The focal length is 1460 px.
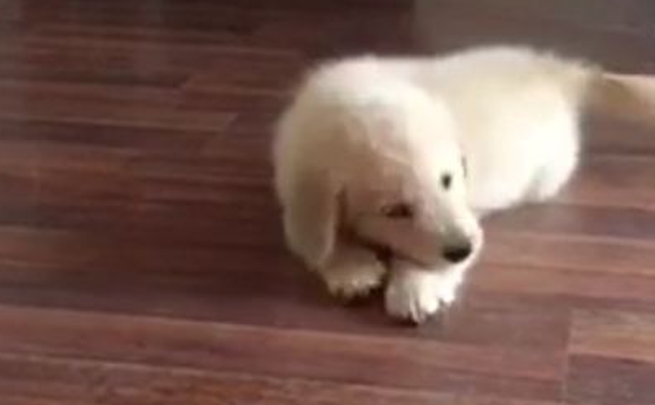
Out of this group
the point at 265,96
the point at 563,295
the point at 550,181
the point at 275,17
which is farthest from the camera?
the point at 275,17

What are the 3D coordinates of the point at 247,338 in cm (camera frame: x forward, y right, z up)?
(136, -7, -13)

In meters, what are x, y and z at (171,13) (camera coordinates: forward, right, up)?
(2.84, -0.30, 0.37)

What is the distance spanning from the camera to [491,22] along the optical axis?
2.81 metres

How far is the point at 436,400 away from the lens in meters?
1.23

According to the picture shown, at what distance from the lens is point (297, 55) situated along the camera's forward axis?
250 centimetres

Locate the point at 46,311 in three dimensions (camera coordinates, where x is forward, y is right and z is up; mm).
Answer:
(1413, -271, -106)

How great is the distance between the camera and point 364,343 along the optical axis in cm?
135

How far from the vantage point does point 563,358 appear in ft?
4.32

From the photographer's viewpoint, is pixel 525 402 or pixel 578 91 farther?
pixel 578 91

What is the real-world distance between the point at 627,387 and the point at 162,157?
84cm

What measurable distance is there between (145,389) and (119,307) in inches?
7.4

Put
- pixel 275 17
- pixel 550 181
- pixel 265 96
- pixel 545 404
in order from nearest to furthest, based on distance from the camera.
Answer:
pixel 545 404
pixel 550 181
pixel 265 96
pixel 275 17

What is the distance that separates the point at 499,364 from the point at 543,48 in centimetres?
135

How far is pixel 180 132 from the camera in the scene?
6.63ft

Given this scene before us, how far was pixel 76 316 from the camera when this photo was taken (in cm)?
140

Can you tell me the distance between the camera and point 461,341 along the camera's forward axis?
135cm

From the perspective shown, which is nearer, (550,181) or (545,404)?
(545,404)

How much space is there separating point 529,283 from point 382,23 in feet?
4.37

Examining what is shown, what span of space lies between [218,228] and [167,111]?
513 mm

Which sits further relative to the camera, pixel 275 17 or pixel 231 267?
pixel 275 17

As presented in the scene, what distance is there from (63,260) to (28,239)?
83 mm

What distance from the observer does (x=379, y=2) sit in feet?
9.75
